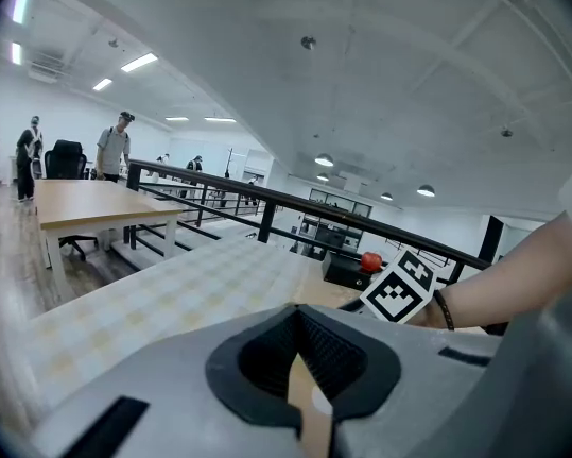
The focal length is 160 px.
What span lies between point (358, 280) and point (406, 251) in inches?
15.27

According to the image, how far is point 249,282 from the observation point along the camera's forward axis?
1.417ft

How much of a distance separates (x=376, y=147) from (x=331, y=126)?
1424 mm

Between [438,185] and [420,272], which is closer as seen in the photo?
[420,272]

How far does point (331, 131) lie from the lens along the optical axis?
154.35 inches

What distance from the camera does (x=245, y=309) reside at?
324mm

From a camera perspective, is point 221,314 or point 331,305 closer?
point 221,314

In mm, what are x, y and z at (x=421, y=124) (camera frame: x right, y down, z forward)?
(2920, -2265, 2420)

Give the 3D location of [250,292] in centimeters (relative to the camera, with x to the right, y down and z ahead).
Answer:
(-9.0, 16.2, 38.9)

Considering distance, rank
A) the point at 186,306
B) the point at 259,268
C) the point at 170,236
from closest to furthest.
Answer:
the point at 186,306 < the point at 259,268 < the point at 170,236

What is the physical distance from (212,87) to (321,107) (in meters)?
2.484

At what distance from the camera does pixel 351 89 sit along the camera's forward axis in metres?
2.391

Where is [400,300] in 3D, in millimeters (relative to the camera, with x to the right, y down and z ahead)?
(134, 85, 155)

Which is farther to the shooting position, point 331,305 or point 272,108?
point 272,108

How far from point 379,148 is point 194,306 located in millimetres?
5223

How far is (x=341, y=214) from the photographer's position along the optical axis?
34.72 inches

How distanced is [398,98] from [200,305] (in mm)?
3970

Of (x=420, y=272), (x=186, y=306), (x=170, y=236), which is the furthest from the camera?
(x=170, y=236)

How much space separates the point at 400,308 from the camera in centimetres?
15.4

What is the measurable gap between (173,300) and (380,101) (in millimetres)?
4036

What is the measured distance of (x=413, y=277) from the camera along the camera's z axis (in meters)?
0.152

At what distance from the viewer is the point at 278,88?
8.454 feet

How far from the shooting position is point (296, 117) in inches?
146.58
